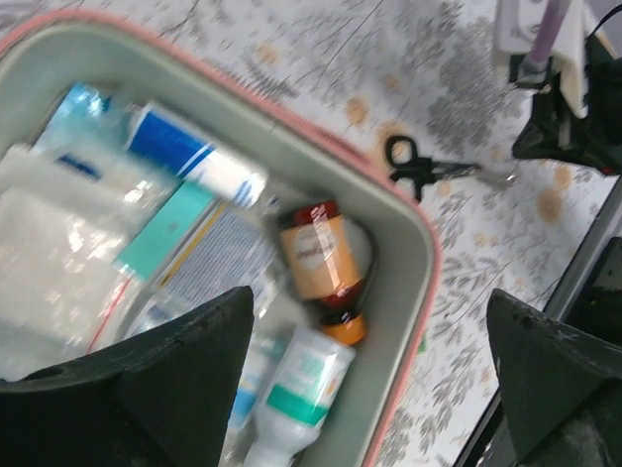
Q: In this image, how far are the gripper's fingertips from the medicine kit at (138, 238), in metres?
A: It's 0.164 metres.
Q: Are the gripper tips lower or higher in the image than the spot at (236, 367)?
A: The gripper tips are higher in the image.
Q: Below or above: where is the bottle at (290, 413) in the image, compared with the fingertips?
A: The bottle at (290, 413) appears below the fingertips in the image.
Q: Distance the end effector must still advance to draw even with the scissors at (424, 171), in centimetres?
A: It's 21.2 centimetres.
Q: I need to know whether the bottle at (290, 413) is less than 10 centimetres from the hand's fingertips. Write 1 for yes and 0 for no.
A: 0
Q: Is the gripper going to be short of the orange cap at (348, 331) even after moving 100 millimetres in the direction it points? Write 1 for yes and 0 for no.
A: 0
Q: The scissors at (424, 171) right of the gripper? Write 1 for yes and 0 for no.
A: 1
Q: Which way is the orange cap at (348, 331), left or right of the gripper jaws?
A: Left!
